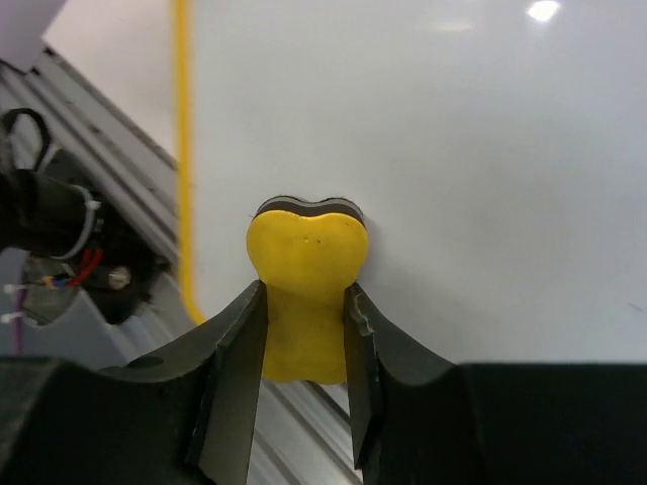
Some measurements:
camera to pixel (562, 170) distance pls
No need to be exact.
I'd estimate 8 in.
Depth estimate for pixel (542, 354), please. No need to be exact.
It's roughly 8 in from the lens.
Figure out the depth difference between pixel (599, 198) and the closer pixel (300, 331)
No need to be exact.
2 in more distance.
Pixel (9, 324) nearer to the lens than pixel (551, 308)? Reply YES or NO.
NO.
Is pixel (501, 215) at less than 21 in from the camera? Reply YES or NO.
YES.
